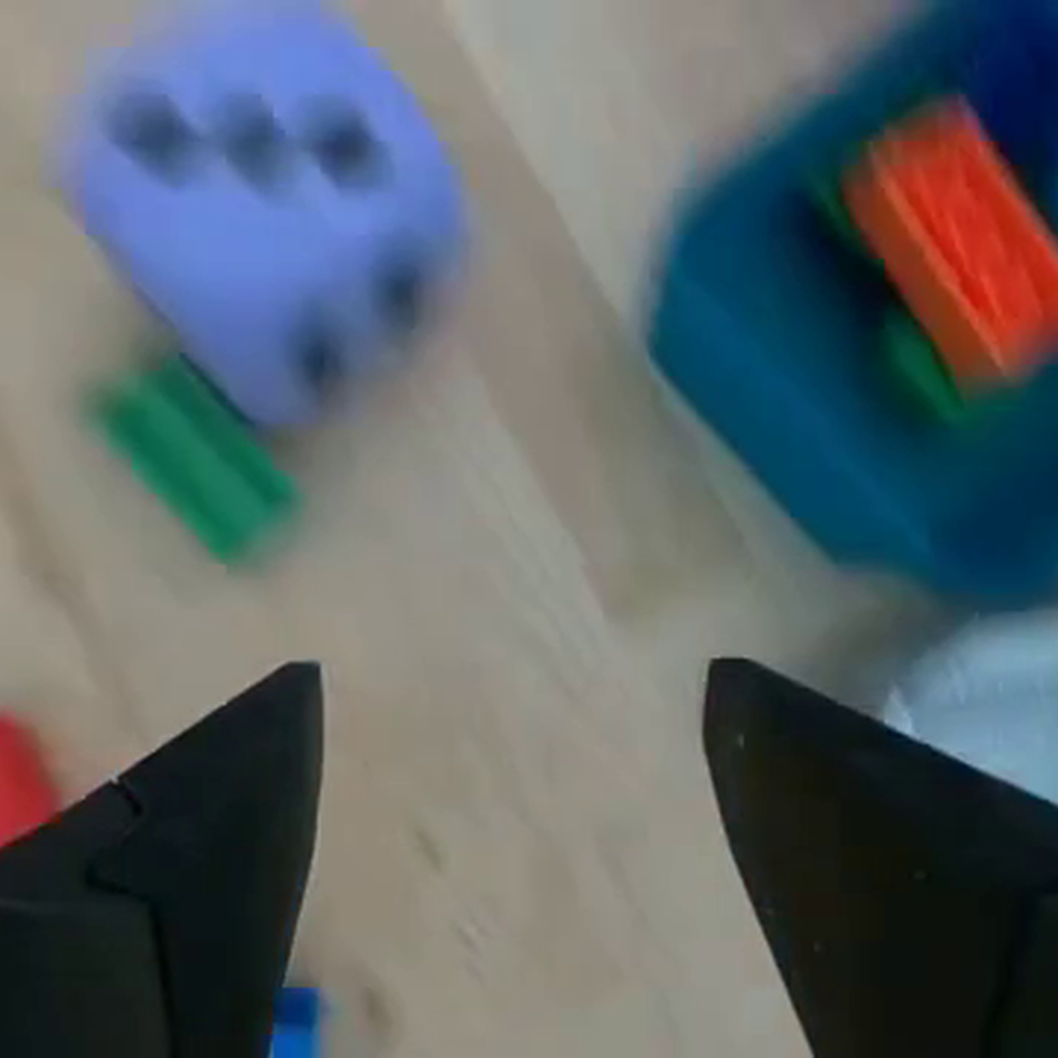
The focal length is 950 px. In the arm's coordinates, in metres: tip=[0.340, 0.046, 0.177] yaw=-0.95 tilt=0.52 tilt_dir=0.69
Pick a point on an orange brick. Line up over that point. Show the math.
Orange brick: at (980, 265)
Spot straight below the gripper: (481, 689)
Offset right in the image ≈ 0.139 m
Offset up in the image ≈ 0.115 m
Image right, in the arm's axes = (cos(yaw), sin(yaw)) = (cos(-0.95), sin(-0.95)) = (0.582, -0.813)
Image up, in the arm's axes = (-sin(yaw), cos(yaw)) = (0.813, 0.582)
Move = offset right × image right + offset up × image up = 0.139 × (0.582, -0.813) + 0.115 × (0.813, 0.582) = (0.174, -0.046) m
Target = tip + move = (0.340, 0.046) + (0.174, -0.046) = (0.514, 0.000) m
Distance to move = √(0.174² + (-0.046)²) = 0.180 m
Already lined up (within 0.02 m)? 0.180 ≥ 0.02, so no
